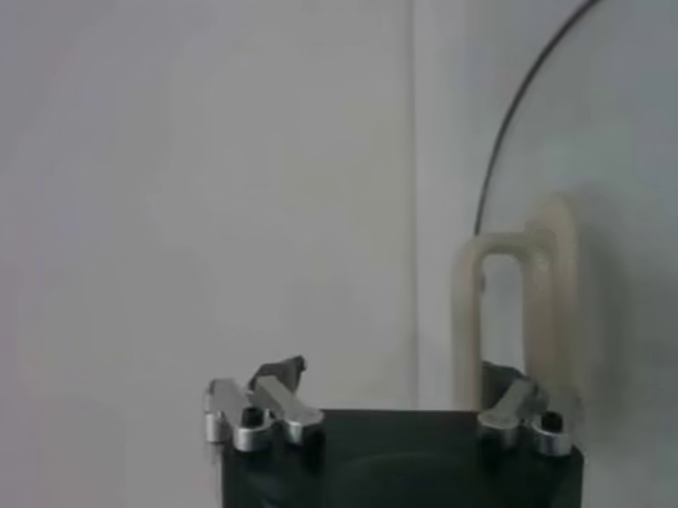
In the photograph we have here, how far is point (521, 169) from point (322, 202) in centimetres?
25.0

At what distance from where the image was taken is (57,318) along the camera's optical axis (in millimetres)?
483

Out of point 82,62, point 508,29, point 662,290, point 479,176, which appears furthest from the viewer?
point 82,62

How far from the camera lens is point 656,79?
6.73 inches

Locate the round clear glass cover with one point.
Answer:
(675, 180)

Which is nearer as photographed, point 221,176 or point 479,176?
point 479,176

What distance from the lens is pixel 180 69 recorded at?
18.98 inches

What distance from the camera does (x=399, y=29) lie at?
1.609ft

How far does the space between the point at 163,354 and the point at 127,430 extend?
0.291ft

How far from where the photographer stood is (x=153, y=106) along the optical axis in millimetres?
482

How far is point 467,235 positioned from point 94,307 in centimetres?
38.2

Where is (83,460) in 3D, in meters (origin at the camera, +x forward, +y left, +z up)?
(0.488, 0.266, -0.216)

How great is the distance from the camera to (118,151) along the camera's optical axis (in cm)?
48.1

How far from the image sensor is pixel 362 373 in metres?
0.497

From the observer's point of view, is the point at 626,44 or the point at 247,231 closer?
the point at 626,44

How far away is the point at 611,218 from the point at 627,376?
81 millimetres

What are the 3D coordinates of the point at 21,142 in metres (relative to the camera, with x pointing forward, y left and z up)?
(0.477, 0.317, 0.111)

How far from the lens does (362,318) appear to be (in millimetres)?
496
